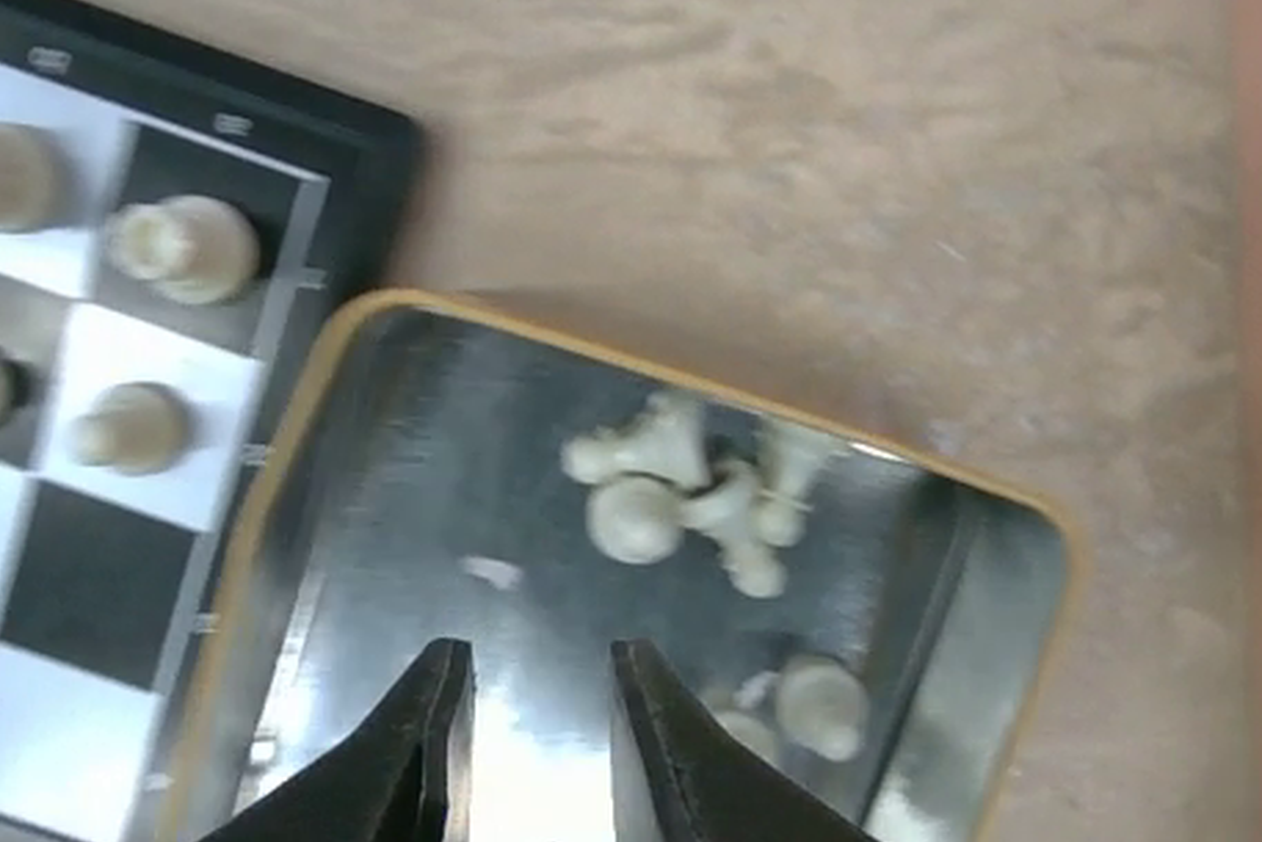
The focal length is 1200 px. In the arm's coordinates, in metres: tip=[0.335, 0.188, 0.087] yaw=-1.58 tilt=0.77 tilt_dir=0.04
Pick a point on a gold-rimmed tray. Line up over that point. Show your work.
Gold-rimmed tray: at (382, 523)
Where the gripper would land: (564, 570)
Gap right in the image ≈ -0.034 m
Gap up in the image ≈ 0.009 m
Image right, in the arm's axes = (cos(yaw), sin(yaw)) = (cos(-1.58), sin(-1.58)) = (-0.009, -1.000)
Image up, in the arm's axes = (-sin(yaw), cos(yaw)) = (1.000, -0.009)
Move = gap right · image right + gap up · image up = -0.034 · (-0.009, -1.000) + 0.009 · (1.000, -0.009) = (0.009, 0.034) m
New position = tip + move = (0.335, 0.188) + (0.009, 0.034) = (0.344, 0.222) m
Distance to move = √(0.009² + 0.034²) = 0.035 m
Lined up before the move (within 0.02 m)? 0.035 ≥ 0.02, so no
